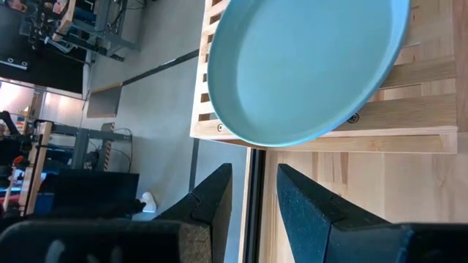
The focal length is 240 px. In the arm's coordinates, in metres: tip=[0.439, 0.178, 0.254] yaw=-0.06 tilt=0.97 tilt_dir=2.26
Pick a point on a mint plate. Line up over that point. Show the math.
Mint plate: at (307, 66)
Spot straight below the gripper: (397, 193)
Error right in the image ≈ -0.008 m
Error up in the image ≈ 0.096 m
Image right, in the arm's axes = (cos(yaw), sin(yaw)) = (cos(-0.06), sin(-0.06)) = (0.998, -0.060)
Image up, in the arm's axes = (-sin(yaw), cos(yaw)) = (0.060, 0.998)
Move = error right × image right + error up × image up = -0.008 × (0.998, -0.060) + 0.096 × (0.060, 0.998) = (-0.002, 0.096) m
New position = tip + move = (0.439, 0.178) + (-0.002, 0.096) = (0.437, 0.274) m
Distance to move = √((-0.002)² + 0.096²) = 0.096 m
Lined up already (within 0.02 m)? 0.096 ≥ 0.02, so no
